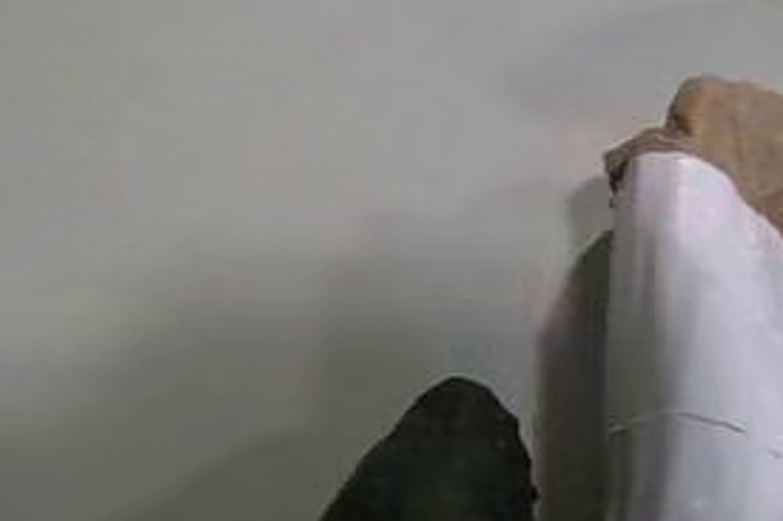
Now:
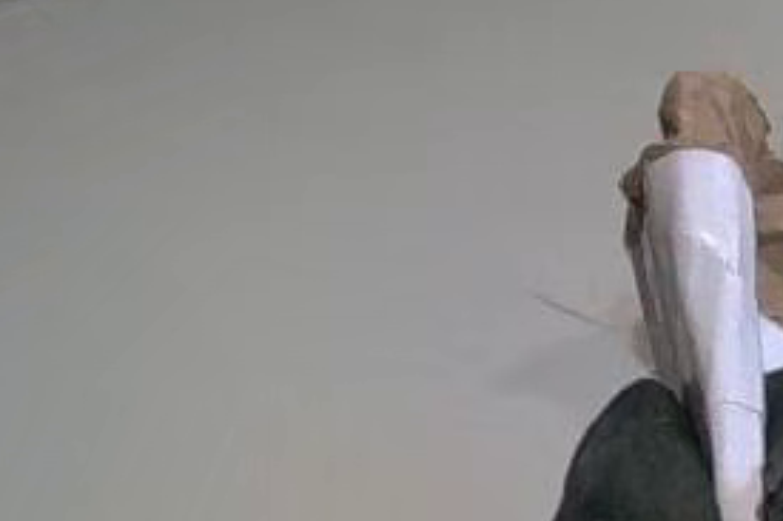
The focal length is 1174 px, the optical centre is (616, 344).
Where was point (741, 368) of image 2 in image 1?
moved
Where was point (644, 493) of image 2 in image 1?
on the gripper
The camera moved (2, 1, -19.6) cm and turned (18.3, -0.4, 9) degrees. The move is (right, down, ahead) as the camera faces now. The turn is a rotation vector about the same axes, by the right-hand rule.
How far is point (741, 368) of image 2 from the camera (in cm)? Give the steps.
Same point in image 1: it moved, so can't triangulate
Depth ~ 8.3 cm
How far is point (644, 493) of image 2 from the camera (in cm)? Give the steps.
Same point in image 1: it moves with the camera, so can't triangulate
Depth ~ 7.6 cm
